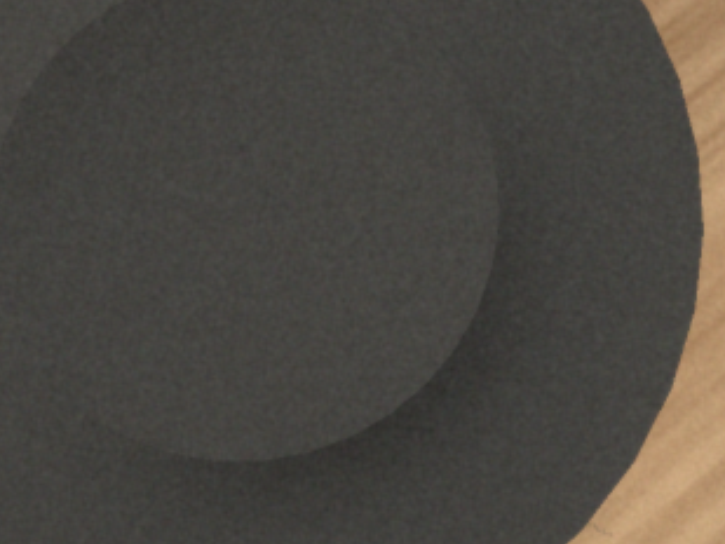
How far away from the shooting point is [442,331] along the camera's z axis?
25.7 cm

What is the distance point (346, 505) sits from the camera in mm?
245

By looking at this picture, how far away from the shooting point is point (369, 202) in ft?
0.861

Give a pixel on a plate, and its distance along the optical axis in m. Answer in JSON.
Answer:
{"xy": [235, 233], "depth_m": 0.261}

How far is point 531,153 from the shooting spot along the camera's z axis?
0.858 ft

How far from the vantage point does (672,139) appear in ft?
0.836

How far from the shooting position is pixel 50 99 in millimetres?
266
